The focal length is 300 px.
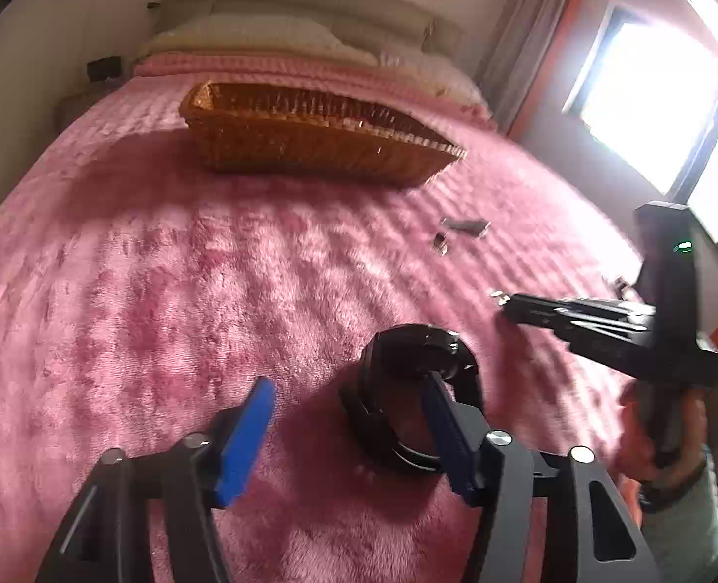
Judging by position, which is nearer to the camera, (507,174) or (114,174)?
(114,174)

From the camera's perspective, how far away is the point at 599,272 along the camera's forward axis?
0.402 m

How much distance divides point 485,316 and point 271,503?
181 millimetres

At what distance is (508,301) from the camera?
0.214 meters

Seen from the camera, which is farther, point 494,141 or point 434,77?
point 434,77

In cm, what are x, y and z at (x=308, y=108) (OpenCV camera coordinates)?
(-6.5, -24.1, 34.2)

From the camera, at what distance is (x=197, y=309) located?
139mm

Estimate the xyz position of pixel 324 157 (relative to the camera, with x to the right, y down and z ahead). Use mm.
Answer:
(-30, -120, 251)

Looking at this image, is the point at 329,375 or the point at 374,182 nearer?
the point at 329,375

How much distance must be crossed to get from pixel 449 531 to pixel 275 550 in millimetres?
75

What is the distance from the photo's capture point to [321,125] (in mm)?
213

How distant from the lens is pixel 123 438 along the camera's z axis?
84mm

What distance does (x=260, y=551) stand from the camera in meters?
0.076

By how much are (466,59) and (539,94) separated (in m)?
0.635

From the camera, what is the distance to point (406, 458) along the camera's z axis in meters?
0.110

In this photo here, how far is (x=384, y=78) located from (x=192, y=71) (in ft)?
2.625

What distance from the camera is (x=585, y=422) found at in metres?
0.165

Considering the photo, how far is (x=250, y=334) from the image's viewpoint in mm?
141

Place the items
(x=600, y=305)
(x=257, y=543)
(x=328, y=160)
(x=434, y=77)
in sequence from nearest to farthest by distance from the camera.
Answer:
(x=257, y=543)
(x=600, y=305)
(x=328, y=160)
(x=434, y=77)

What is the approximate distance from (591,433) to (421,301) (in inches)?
6.80

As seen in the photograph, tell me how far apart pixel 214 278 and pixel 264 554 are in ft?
0.458

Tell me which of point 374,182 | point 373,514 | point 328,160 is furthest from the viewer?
point 374,182

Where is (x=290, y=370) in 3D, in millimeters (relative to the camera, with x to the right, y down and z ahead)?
(-32, 36, 135)
